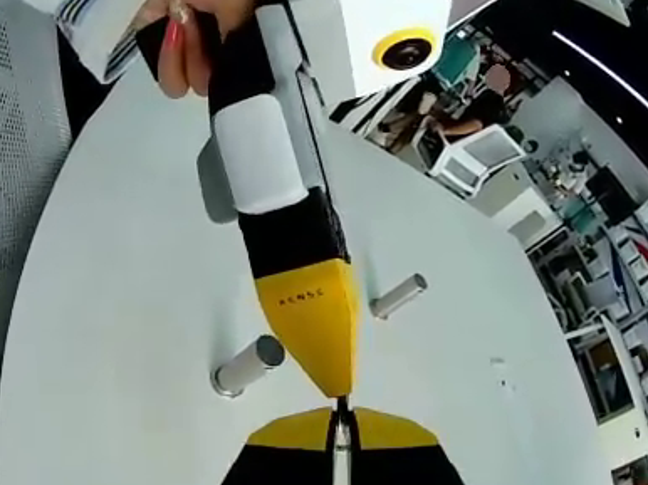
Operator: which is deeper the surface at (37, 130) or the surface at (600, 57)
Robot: The surface at (600, 57)
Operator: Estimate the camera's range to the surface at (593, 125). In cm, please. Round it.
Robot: 421 centimeters
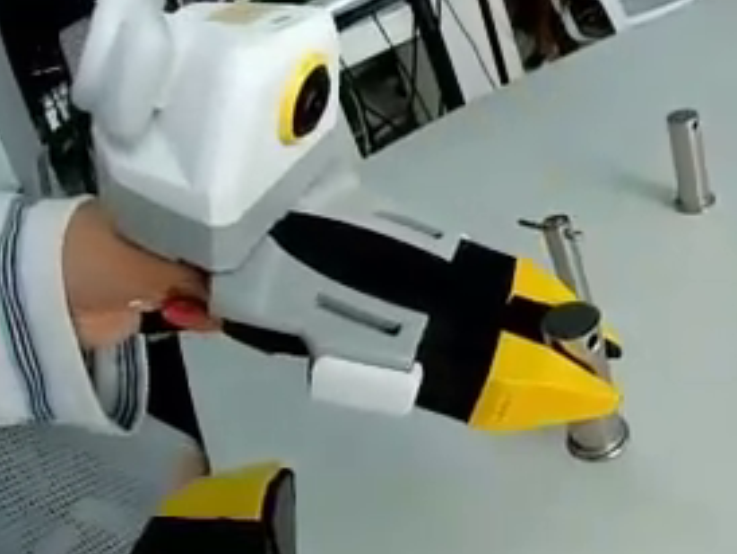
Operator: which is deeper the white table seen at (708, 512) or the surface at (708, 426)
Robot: The surface at (708, 426)
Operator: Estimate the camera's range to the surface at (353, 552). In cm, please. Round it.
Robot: 23 centimeters
